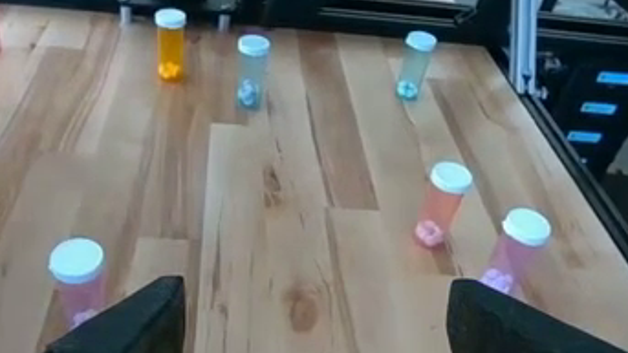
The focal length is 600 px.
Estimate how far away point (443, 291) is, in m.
0.401
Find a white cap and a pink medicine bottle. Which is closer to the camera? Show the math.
White cap: at (77, 255), depth ≈ 30.8 cm
Pink medicine bottle: at (451, 180), depth ≈ 39.5 cm
Comparison: 30.8 < 39.5
Answer: white cap
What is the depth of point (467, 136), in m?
0.552
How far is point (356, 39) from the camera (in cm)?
68.3
